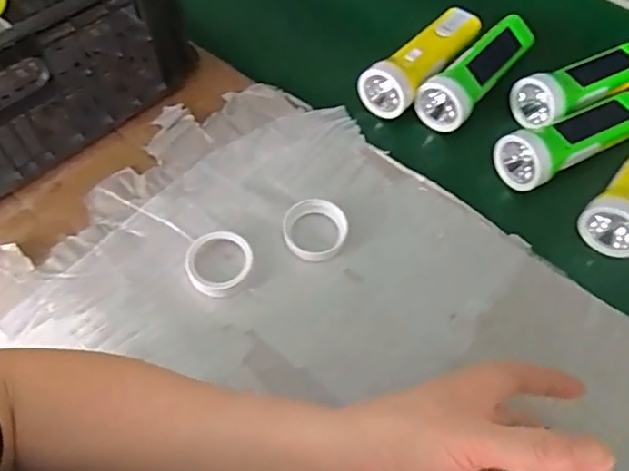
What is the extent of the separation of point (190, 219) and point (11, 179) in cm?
15.6

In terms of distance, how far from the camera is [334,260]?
1.508 feet

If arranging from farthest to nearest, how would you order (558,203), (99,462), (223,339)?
(558,203)
(223,339)
(99,462)

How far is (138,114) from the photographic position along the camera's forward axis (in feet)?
1.728

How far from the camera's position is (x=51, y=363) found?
0.317 meters

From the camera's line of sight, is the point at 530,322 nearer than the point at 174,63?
Yes

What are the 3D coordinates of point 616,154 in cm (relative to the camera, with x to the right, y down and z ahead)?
(27.5, -7.4, 50.8)

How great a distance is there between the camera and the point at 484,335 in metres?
0.423

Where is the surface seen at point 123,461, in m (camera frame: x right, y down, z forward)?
(-0.098, 0.116, 0.290)

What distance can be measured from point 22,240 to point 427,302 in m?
0.333

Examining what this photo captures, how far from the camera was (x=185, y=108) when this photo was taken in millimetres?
531

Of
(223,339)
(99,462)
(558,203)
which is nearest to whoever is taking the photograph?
(99,462)

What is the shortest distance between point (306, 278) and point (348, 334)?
5.8cm

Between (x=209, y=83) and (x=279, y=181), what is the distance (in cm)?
13.8

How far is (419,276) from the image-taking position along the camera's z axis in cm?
45.1

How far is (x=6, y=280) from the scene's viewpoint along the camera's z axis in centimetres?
43.6

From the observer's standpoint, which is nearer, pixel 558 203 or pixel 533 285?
pixel 533 285

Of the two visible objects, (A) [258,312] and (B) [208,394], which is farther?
(A) [258,312]

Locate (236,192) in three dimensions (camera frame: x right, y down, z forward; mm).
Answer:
(-68, -37, 490)

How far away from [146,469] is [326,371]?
0.161 meters

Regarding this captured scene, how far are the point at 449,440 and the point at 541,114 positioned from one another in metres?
0.358

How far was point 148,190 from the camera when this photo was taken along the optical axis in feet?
1.607

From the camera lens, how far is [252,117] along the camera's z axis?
534 millimetres
